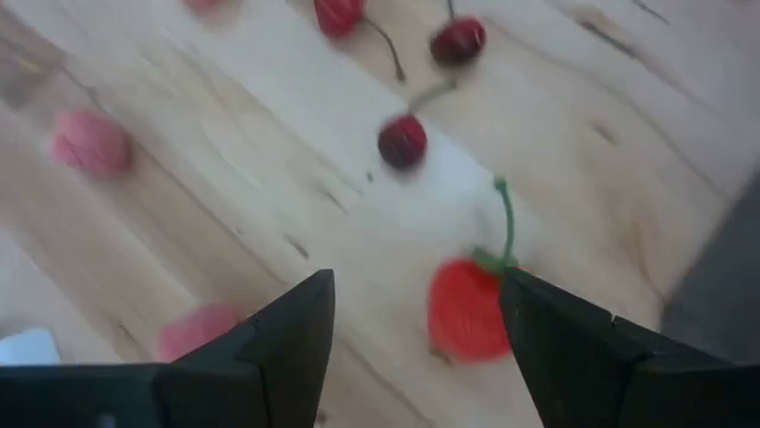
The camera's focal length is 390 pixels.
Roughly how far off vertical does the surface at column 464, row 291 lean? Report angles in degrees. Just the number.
78
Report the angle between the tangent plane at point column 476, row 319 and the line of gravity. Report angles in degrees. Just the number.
76
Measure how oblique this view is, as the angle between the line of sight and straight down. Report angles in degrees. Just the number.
8
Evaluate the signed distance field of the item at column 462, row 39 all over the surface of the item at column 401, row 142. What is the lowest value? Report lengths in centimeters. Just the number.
3
